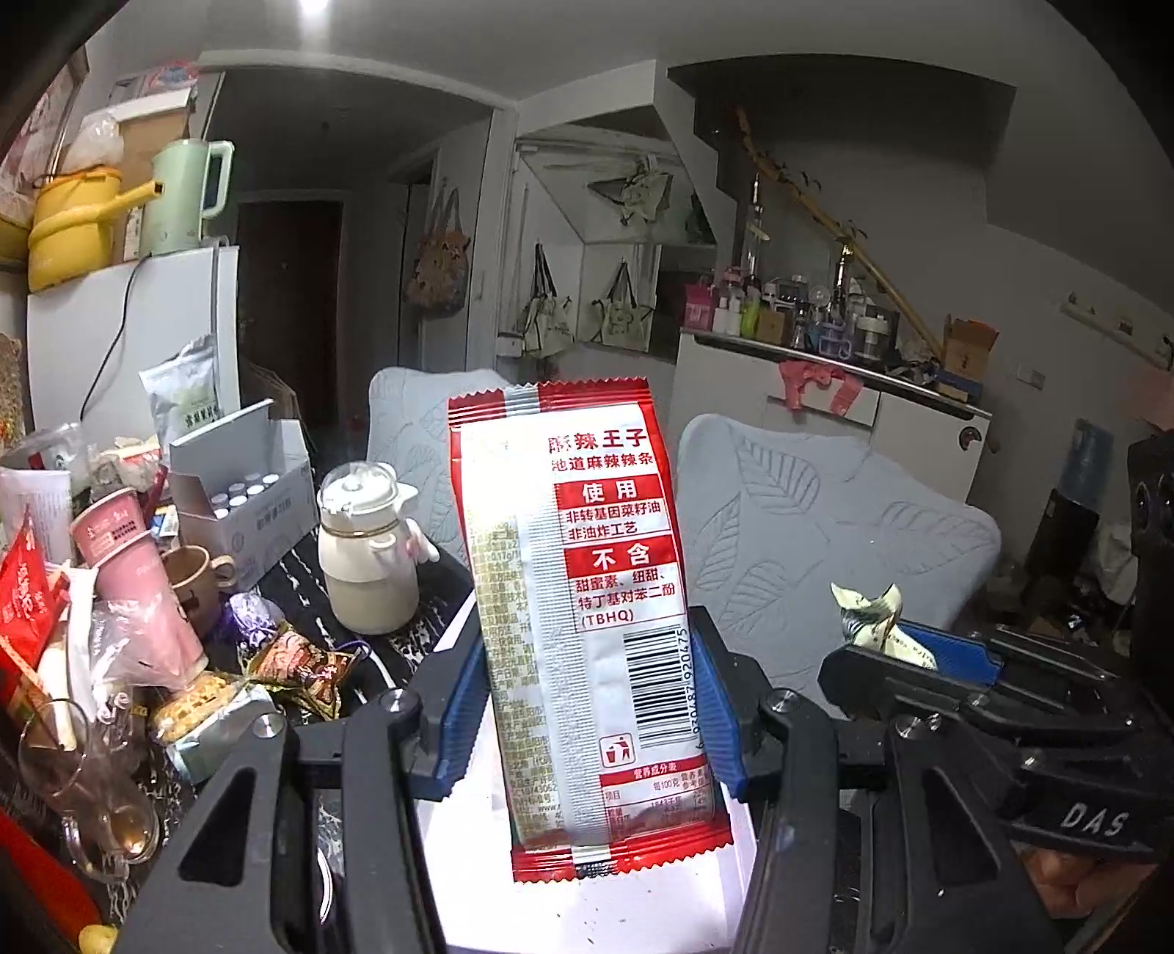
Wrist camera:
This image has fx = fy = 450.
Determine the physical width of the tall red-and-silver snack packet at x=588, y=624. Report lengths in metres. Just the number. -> 0.048
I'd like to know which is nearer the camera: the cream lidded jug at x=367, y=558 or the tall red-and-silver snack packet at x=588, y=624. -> tall red-and-silver snack packet
